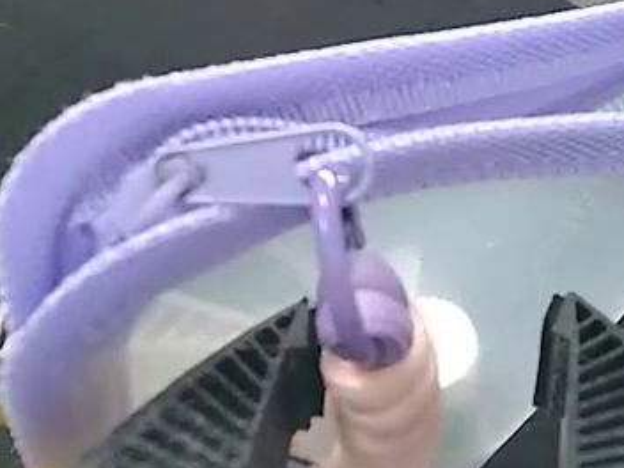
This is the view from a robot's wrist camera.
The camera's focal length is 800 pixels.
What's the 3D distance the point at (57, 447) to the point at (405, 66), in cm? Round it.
8 centimeters
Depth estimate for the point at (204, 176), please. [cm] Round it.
12 centimeters
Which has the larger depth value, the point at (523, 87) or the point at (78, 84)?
the point at (78, 84)
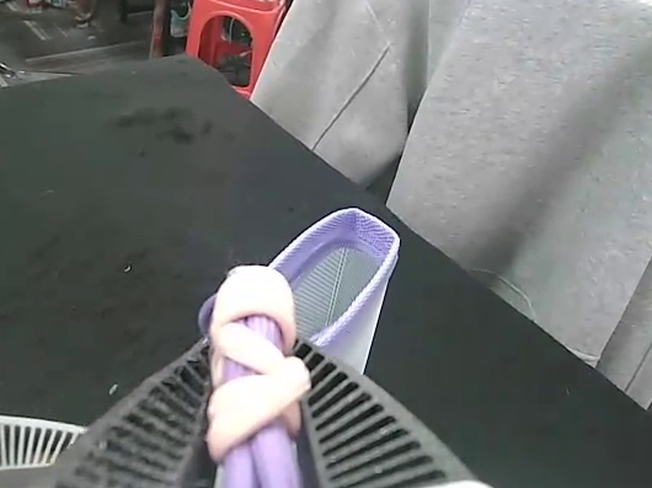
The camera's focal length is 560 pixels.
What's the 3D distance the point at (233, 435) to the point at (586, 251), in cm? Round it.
48 centimeters
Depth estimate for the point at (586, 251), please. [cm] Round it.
51 centimeters
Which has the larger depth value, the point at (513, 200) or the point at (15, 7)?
the point at (15, 7)
